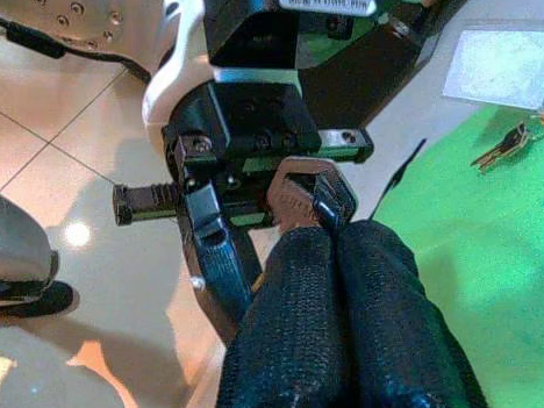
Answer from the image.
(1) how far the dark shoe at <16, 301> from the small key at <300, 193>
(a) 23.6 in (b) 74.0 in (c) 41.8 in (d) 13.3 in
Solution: a
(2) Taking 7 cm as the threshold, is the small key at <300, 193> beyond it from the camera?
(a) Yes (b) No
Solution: a
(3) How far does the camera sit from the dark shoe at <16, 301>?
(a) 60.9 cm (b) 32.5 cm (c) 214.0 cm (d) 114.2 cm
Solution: a
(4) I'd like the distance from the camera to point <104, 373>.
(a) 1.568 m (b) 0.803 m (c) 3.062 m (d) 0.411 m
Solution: b
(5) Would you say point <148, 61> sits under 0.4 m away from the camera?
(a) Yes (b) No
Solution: a
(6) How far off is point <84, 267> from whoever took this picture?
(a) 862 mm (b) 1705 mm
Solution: a
